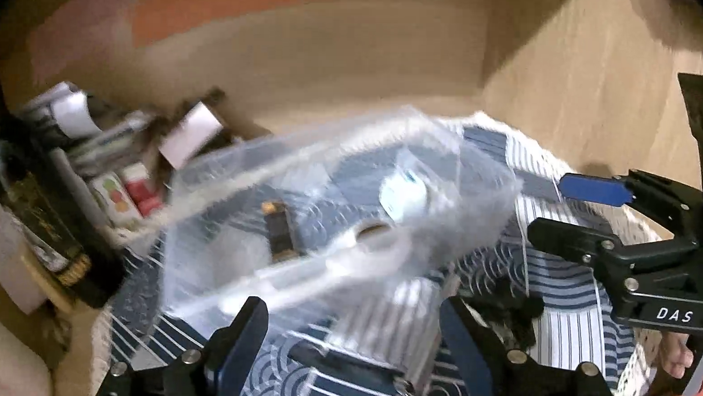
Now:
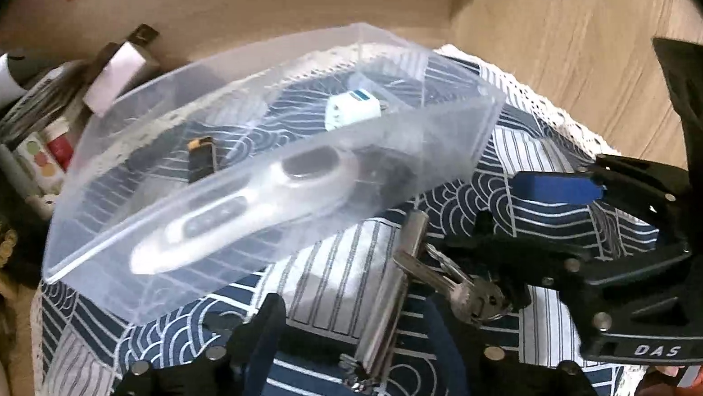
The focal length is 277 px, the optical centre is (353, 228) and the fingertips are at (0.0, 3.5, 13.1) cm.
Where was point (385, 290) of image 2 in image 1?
[428, 333]
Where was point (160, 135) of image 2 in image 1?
[234, 193]
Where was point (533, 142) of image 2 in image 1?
[550, 206]
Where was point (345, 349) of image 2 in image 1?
[397, 374]
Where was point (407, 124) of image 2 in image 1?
[449, 216]
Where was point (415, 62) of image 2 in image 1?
[452, 136]
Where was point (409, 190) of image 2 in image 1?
[447, 257]
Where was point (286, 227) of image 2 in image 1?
[353, 284]
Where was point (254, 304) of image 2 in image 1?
[327, 341]
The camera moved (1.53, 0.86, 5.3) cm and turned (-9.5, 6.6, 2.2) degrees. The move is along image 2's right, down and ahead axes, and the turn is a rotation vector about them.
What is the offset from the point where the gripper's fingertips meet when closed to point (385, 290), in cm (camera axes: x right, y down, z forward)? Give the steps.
Same point in image 1: (428, 333)
Lens distortion: too large to triangulate
Estimated depth ~ 13.1 cm
Right of the camera = (x - centre x) * depth / focal length = (385 - 353) * 13.1 / 277 = 1.5 cm
Down from the camera = (y - centre y) * depth / focal length = (290 - 228) * 13.1 / 277 = 2.9 cm
Offset = (right, down, depth) - fingertips = (1.5, 2.9, 13.1) - (0.0, 3.5, 13.1) = (1.5, -0.6, 0.0) cm
Between the fingers? yes
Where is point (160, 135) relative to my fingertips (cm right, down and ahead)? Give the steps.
Same point in image 1: (234, 193)
Lens distortion: too large to triangulate
Estimated depth ~ 19.6 cm
Right of the camera ~ -17.6 cm
Down from the camera ~ -8.4 cm
Offset = (right, down, depth) - fingertips = (-17.6, -8.4, 19.6) - (0.0, 3.5, 13.1) = (-17.6, -11.9, 6.5) cm
Between the fingers? no
